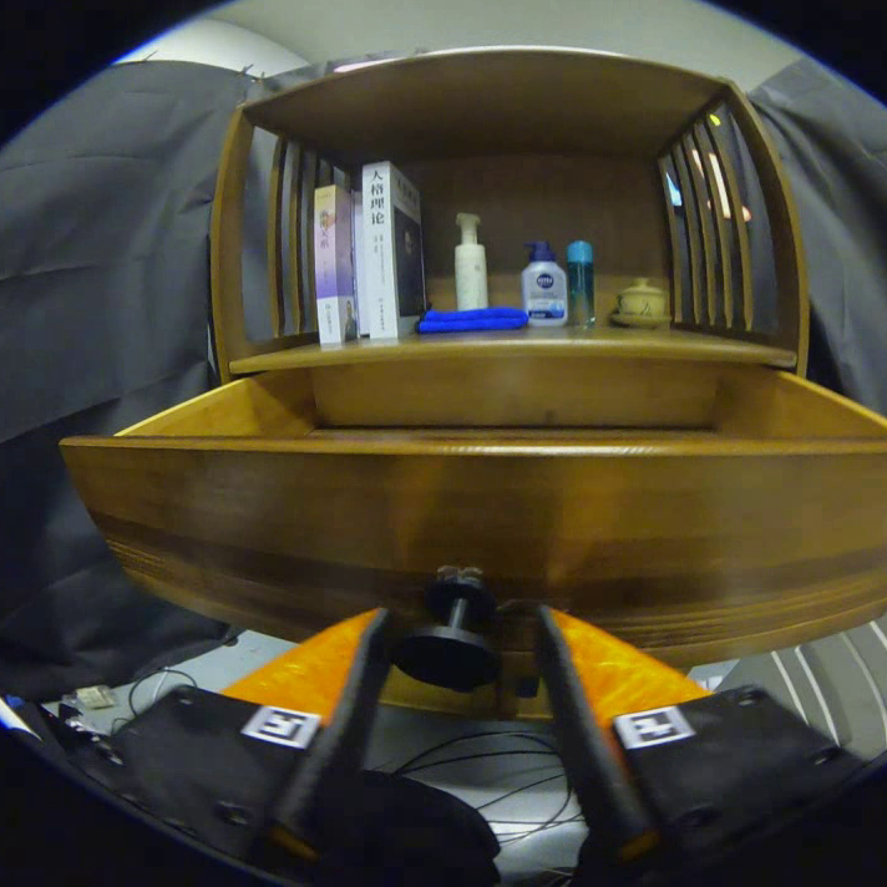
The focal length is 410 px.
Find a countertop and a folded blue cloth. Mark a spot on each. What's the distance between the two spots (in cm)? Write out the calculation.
Countertop: pixel (725, 351), depth ≈ 28.9 cm
Folded blue cloth: pixel (472, 319), depth ≈ 48.3 cm
Difference in the image plane ≈ 23.4 cm
Depth difference = 48.3 - 28.9 = 19.4 cm
Total distance = √(difference in the image plane² + depth difference²) = √(23.4² + 19.4²) = 30.4 cm
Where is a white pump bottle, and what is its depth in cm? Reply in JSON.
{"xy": [471, 264], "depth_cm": 50.9}
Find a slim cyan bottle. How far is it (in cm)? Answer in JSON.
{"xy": [581, 283], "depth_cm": 50.8}
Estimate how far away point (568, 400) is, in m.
0.40
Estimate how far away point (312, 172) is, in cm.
41.4
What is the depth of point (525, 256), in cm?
58.7
